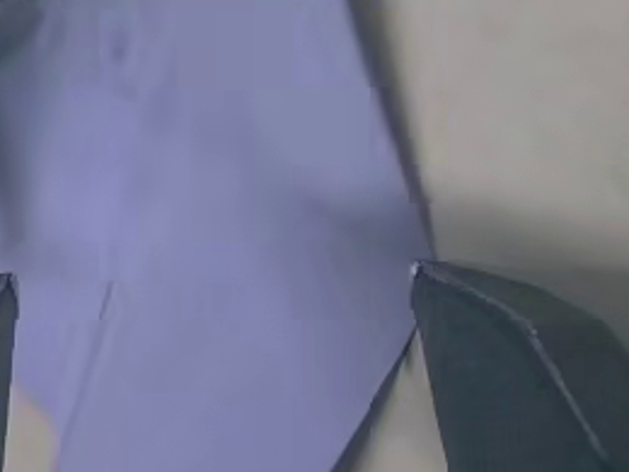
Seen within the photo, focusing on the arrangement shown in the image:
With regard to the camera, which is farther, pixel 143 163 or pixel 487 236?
pixel 143 163

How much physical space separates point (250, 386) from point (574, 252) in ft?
0.16

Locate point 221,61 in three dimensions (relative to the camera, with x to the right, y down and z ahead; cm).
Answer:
(-1.3, -2.5, 13.6)

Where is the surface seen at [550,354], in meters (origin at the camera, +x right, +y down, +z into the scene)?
(0.017, 0.009, 0.075)

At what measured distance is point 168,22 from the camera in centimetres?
14.8

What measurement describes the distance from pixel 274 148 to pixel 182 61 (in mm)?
30

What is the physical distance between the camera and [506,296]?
3.28 inches

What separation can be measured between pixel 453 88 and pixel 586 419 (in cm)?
5.0

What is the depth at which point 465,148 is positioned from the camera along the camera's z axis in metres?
0.11

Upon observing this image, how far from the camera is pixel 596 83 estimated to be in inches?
3.91

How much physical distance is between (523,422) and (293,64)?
6.0 centimetres

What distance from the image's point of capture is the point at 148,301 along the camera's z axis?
155 mm

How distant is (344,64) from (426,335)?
3.8cm

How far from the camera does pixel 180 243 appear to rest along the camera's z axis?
14.7 cm

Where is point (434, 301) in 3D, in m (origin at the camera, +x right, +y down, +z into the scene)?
(0.010, 0.006, 0.090)

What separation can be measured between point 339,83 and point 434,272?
34 millimetres

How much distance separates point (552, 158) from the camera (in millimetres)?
103

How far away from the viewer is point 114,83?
0.17m

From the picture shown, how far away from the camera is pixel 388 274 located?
111 mm
